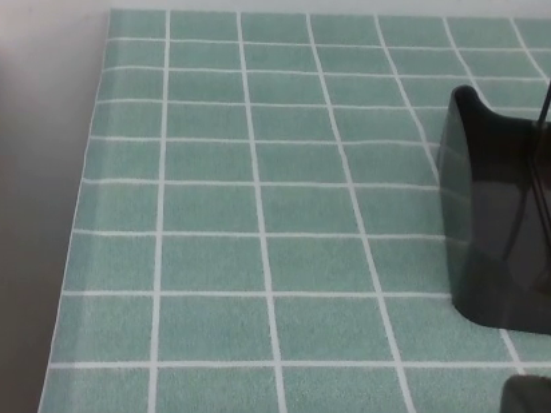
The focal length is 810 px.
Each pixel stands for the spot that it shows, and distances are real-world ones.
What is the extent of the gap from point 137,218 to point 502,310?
0.18 metres

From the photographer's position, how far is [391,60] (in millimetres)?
555

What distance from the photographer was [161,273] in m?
0.37

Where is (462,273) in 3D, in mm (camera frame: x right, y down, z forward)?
(83, 30, 364)

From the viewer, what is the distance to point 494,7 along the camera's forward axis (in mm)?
614

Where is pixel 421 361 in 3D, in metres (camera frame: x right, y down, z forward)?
(0.061, 0.065, 0.338)

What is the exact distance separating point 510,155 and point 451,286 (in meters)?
0.13

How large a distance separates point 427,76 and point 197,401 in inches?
12.13

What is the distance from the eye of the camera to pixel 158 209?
1.331 ft

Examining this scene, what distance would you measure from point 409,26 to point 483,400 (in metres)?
0.35

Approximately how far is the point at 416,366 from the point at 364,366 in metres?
0.02

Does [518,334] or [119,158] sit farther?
[119,158]

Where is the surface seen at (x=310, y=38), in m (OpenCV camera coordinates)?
(0.025, -0.119, 0.573)

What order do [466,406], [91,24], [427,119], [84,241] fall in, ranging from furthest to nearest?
[91,24]
[427,119]
[84,241]
[466,406]

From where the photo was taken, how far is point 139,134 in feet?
1.50

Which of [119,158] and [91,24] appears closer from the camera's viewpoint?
[119,158]

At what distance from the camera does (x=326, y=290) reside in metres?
0.37

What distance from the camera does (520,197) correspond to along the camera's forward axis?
0.45 meters

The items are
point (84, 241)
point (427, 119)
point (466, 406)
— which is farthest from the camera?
point (427, 119)

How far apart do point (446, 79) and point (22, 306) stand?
450 millimetres

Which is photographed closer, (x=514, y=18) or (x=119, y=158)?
(x=119, y=158)

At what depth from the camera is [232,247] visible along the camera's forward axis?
1.269ft

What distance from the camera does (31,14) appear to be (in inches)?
22.96
